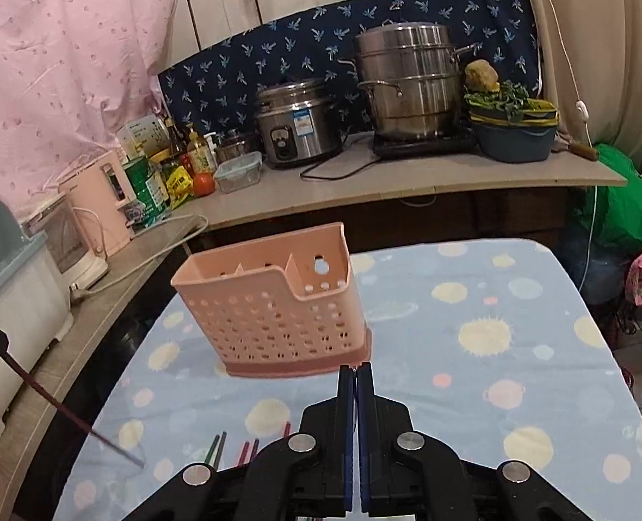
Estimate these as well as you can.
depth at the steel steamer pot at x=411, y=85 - 30 in.
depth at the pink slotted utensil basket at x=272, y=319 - 13 in.
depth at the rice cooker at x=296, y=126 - 37 in.
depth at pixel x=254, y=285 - 12 in.
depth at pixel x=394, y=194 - 27 in.
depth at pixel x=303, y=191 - 32 in.
